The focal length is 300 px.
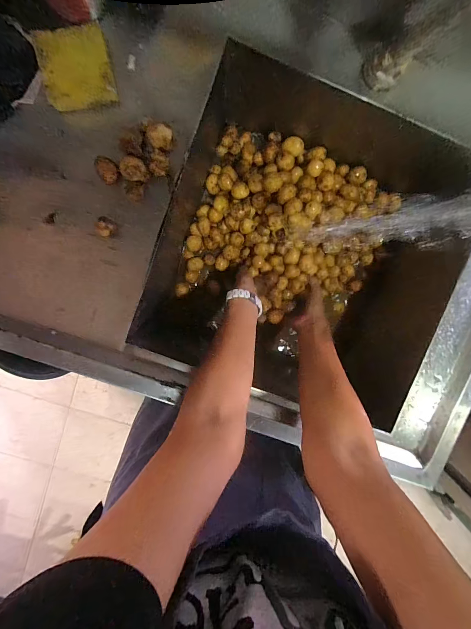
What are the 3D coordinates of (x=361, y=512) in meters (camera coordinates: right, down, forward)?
(0.096, 0.151, 0.227)

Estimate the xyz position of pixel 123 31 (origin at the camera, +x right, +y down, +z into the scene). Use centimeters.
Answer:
(-12.4, -31.3, 33.0)

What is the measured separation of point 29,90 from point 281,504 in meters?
0.596

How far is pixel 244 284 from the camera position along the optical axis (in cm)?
46.7

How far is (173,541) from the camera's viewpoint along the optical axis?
0.595ft

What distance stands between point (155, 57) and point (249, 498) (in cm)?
56.2

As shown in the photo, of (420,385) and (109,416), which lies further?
(109,416)

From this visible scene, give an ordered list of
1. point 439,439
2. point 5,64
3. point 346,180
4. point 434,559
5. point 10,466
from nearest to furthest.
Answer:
point 434,559, point 5,64, point 439,439, point 346,180, point 10,466

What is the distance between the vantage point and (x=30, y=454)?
123.5cm

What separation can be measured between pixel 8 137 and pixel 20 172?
0.124 feet

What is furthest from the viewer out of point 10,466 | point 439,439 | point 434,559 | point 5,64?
point 10,466

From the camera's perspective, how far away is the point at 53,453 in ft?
4.076

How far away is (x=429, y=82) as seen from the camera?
354 mm

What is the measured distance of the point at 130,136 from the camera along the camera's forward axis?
0.337 metres

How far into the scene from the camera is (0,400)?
117.6cm

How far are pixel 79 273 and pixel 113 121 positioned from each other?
0.594ft

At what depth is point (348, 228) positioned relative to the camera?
1.757 ft

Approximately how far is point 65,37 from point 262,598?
20.12 inches

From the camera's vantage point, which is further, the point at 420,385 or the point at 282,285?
the point at 282,285

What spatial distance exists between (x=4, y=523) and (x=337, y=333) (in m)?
1.624

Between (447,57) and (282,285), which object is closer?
(447,57)

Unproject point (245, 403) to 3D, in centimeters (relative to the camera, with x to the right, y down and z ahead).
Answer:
(1.1, 9.8, 32.7)

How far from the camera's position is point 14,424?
3.925 feet
